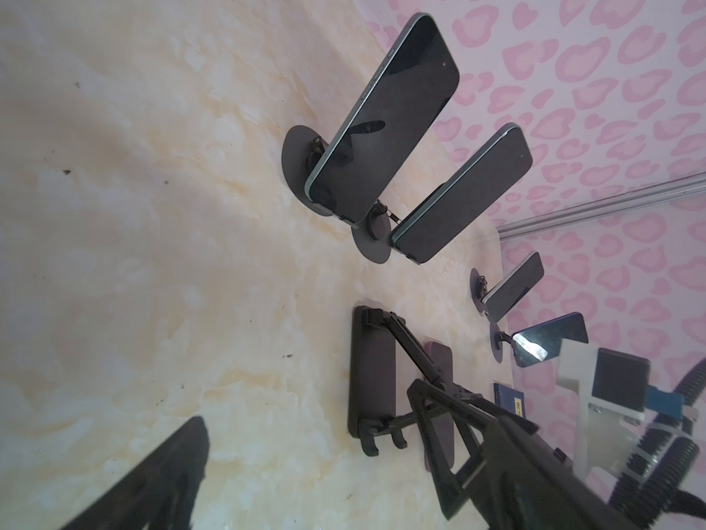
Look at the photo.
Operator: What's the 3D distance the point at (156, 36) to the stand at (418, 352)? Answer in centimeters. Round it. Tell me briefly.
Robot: Approximately 30 cm.
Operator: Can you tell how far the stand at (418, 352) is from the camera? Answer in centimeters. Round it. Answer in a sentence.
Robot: The stand at (418, 352) sits about 27 cm away.
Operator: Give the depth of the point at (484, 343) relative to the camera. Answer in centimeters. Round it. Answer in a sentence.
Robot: Its depth is about 61 cm.
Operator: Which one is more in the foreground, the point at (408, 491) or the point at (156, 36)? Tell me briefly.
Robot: The point at (156, 36).
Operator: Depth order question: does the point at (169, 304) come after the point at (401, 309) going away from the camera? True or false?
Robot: false
